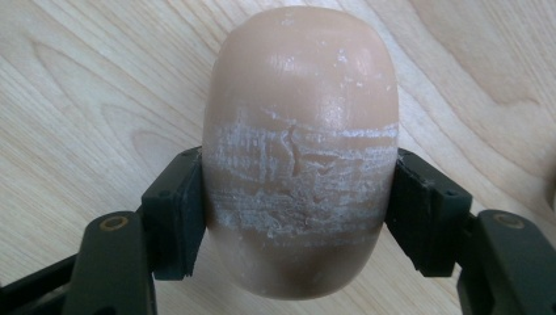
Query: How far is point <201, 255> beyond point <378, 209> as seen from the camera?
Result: roughly 0.059 meters
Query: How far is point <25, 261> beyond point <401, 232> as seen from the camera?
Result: roughly 0.046 meters
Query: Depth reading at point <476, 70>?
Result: roughly 0.108 meters
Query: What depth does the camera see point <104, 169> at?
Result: roughly 0.117 meters
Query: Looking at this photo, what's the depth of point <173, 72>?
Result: roughly 0.108 meters
